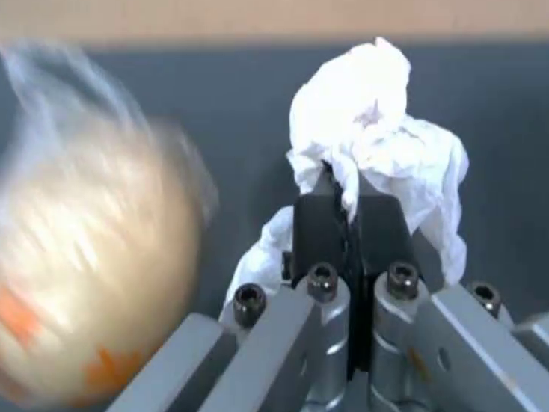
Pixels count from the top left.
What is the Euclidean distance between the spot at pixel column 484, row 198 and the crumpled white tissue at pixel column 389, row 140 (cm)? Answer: 9cm
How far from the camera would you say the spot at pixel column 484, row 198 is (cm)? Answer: 19cm
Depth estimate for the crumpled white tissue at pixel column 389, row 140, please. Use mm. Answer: 138mm
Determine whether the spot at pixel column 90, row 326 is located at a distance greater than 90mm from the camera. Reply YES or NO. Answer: YES
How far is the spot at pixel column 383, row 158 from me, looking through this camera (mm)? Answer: 135mm
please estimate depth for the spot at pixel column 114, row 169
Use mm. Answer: 136mm
